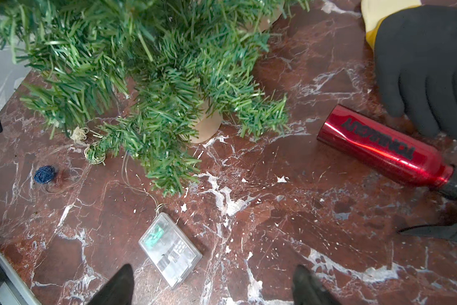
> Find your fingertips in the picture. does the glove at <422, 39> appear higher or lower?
The glove at <422, 39> is higher in the picture.
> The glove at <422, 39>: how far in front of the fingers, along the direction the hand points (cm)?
The glove at <422, 39> is 23.0 centimeters ahead.
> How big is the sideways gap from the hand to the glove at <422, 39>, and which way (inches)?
Roughly 10.2 inches to the right.
